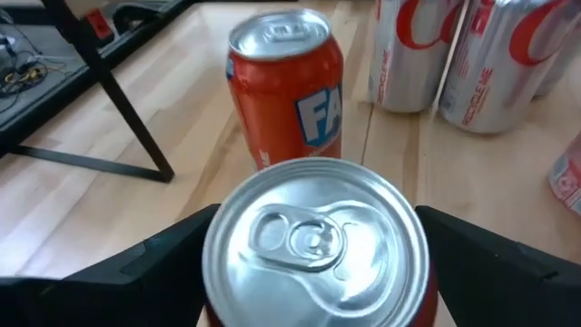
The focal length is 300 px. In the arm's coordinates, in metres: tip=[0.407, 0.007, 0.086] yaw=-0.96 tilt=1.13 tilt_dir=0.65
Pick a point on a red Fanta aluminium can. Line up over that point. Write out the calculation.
Red Fanta aluminium can: at (317, 244)
Going straight down, the gripper lands at: (320, 217)
Error right in the picture ≈ -0.002 m
Error up in the picture ≈ -0.027 m
Picture right, in the arm's axes = (cos(yaw), sin(yaw)) = (cos(-0.96), sin(-0.96)) = (0.574, -0.819)
Picture up, in the arm's axes = (-sin(yaw), cos(yaw)) = (0.819, 0.574)
Move = error right × picture right + error up × picture up = -0.002 × (0.574, -0.819) + (-0.027) × (0.819, 0.574) = (-0.023, -0.014) m
Target = tip + move = (0.407, 0.007) + (-0.023, -0.014) = (0.384, -0.007) m
Length of the move = √((-0.023)² + (-0.014)²) = 0.027 m
Already lined up (within 0.02 m)? 0.027 ≥ 0.02, so no
